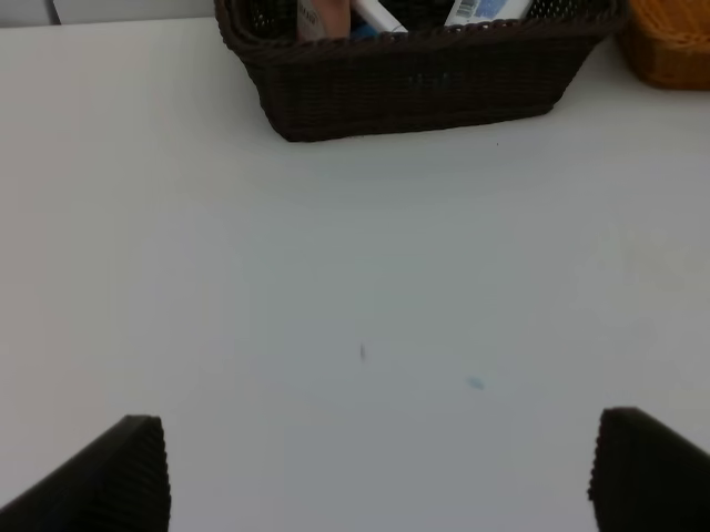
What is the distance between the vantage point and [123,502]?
0.103 metres

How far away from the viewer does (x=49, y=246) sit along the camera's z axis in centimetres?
43.9

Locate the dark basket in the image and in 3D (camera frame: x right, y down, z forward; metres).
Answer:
(422, 90), at (0.043, -0.127, 0.474)

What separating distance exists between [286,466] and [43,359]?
0.154 metres

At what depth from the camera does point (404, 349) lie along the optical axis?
0.402m

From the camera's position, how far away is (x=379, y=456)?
36.0cm

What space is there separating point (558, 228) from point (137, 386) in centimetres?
29.2

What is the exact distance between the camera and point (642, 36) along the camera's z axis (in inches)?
20.86

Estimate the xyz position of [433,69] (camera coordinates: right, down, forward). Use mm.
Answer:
(49, -135, 455)

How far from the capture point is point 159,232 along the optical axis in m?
0.451

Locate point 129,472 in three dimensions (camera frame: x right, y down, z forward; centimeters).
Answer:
(-3.6, 3.1, 10.5)

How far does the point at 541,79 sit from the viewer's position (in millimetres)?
487

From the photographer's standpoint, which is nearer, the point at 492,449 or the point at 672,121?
the point at 492,449

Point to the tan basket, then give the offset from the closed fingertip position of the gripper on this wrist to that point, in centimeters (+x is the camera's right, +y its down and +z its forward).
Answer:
(670, 50), offset (23.3, -19.8, 39.6)

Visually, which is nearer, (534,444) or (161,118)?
(534,444)

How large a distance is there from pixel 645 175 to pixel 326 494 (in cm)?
33.5

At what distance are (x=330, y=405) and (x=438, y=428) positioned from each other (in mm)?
62

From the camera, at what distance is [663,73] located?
546 mm
